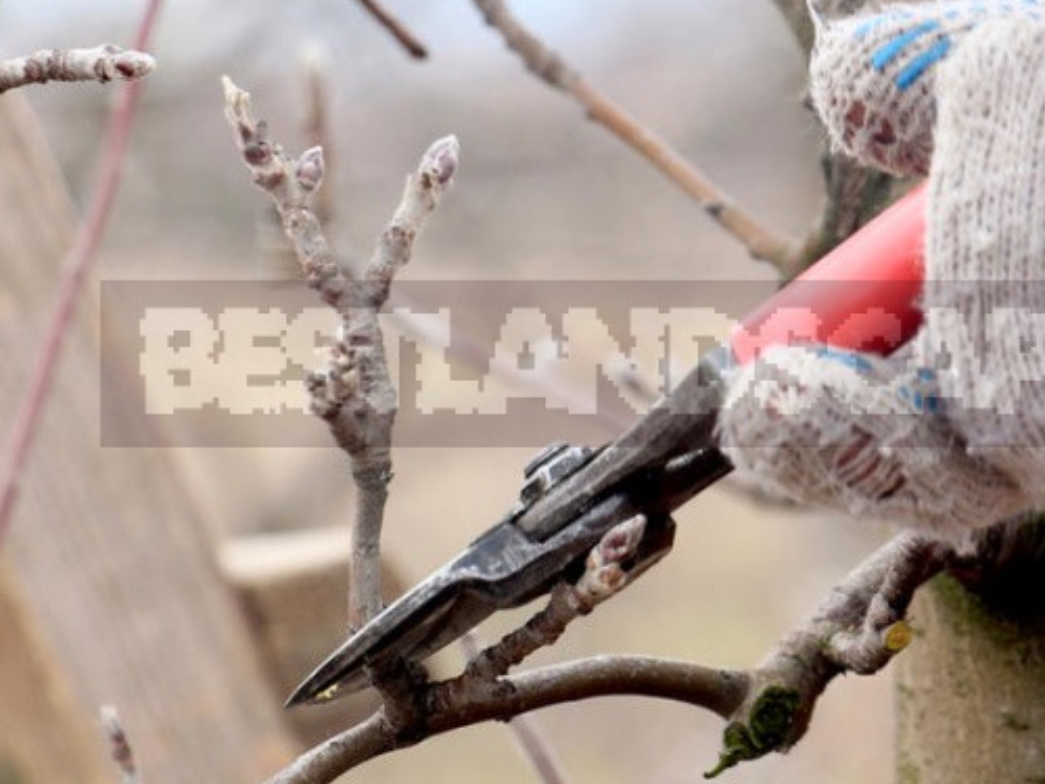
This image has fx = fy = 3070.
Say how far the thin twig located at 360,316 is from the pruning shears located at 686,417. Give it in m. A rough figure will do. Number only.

0.05

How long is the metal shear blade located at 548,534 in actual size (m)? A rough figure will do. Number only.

0.07

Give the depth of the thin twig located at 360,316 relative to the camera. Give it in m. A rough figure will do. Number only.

0.42

